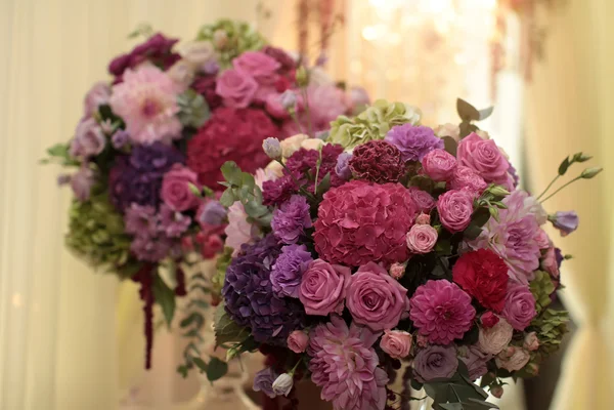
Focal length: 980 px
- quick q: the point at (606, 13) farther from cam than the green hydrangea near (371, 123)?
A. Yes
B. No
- A
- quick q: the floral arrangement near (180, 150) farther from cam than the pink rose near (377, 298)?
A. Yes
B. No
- A
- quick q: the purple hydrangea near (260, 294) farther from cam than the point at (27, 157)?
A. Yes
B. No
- B
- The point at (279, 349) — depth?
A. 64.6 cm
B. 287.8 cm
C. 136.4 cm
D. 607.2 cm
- C
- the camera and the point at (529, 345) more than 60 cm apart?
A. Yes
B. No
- A
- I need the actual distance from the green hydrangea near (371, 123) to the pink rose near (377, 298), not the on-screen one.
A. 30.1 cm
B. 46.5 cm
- A
